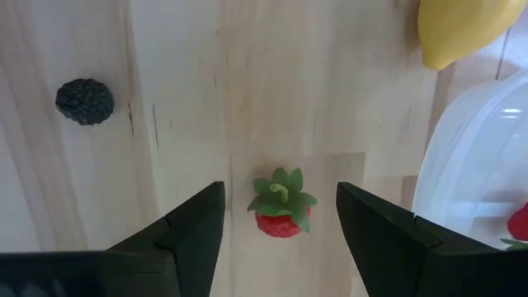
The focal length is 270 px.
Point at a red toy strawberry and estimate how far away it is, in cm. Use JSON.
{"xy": [281, 205], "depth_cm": 14.8}
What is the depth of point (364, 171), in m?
0.180
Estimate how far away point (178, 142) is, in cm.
15.4
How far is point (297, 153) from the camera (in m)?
0.168
